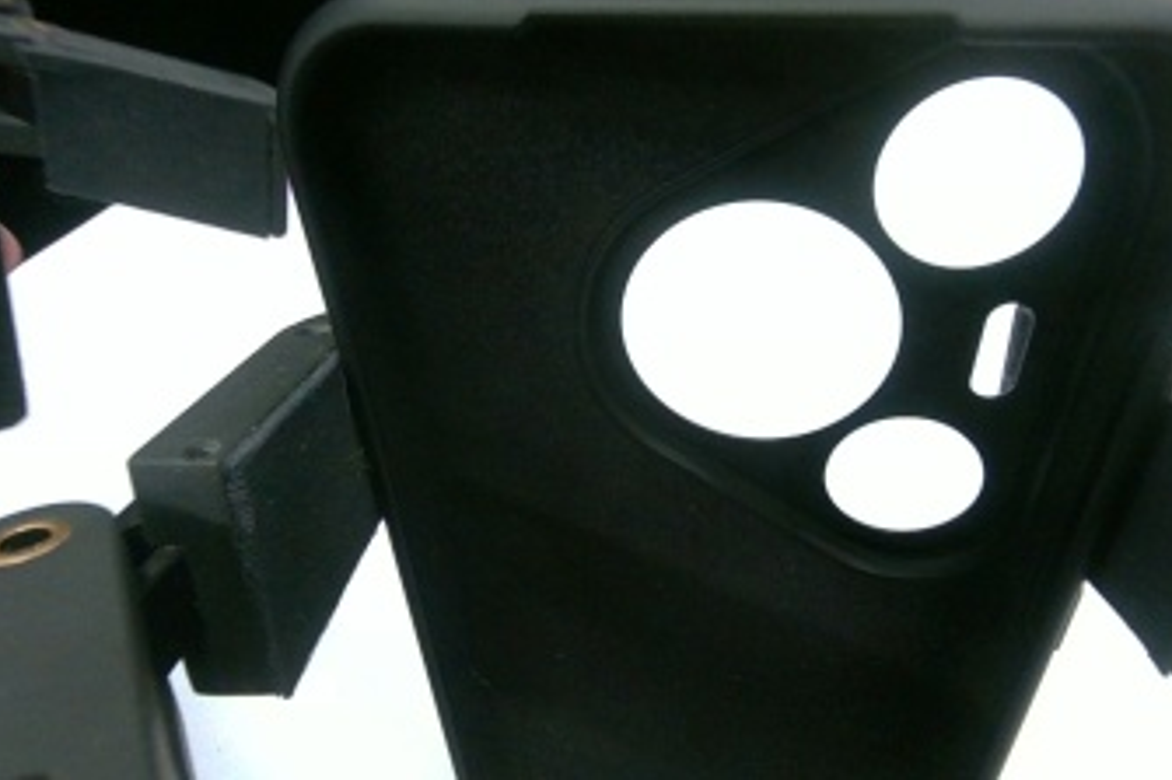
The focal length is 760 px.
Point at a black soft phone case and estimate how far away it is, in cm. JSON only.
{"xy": [683, 631], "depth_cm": 9.3}
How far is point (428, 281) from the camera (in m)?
0.074
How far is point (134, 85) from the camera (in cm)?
12.2
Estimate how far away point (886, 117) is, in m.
0.064
